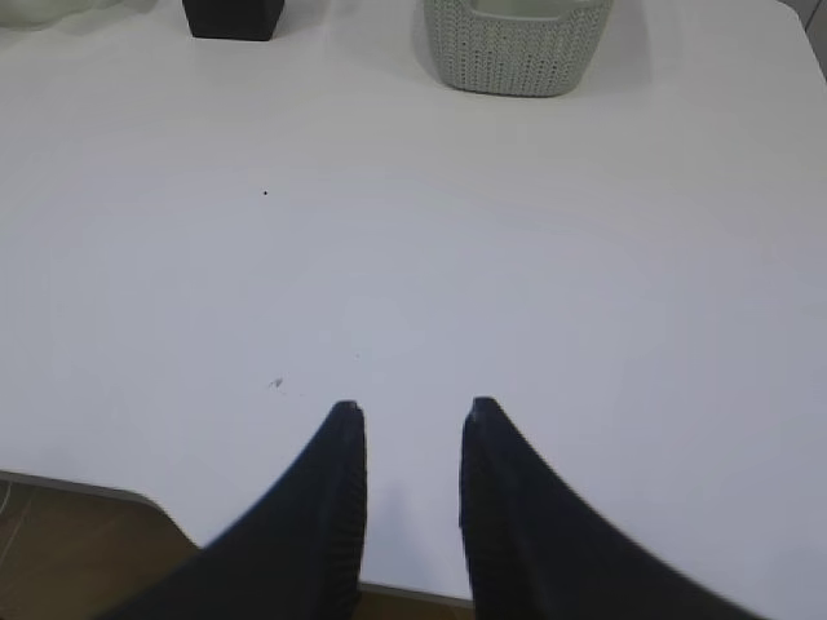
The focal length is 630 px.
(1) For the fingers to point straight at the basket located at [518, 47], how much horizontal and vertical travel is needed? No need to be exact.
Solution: 9 cm right, 4 cm up
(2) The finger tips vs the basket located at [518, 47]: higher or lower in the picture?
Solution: lower
